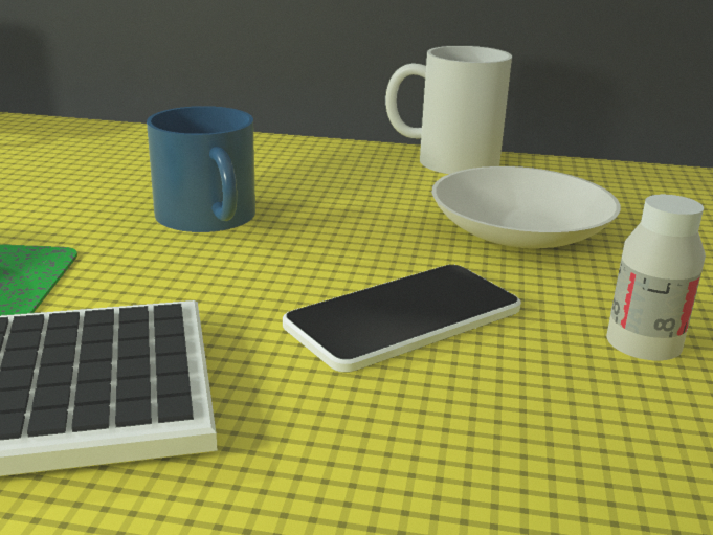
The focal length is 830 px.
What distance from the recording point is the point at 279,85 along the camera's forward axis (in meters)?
0.914

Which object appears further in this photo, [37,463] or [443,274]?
[443,274]

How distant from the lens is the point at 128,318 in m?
0.458

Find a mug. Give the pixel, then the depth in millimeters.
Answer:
[200,166], 598 millimeters

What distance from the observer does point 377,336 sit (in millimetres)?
472

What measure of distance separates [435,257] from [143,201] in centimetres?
24.7

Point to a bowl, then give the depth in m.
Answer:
(525,205), 0.675 m

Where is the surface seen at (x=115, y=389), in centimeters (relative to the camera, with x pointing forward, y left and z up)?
(40.0, 11.8, -6.0)

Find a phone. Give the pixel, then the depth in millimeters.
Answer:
[398,316], 494 millimeters

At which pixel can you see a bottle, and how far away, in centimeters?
[658,280], 45.4 centimeters

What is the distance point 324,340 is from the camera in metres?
0.466

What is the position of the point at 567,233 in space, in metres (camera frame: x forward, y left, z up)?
(0.572, -0.145, 0.023)

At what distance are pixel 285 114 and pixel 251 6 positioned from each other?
119 mm

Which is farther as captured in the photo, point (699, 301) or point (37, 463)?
point (699, 301)

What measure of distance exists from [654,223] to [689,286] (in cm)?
4.0

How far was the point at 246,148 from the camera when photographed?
2.019 feet

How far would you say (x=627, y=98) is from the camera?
33.79 inches

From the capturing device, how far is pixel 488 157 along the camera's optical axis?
75.6 cm

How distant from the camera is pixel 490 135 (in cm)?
74.7

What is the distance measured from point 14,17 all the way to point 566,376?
2.537 ft
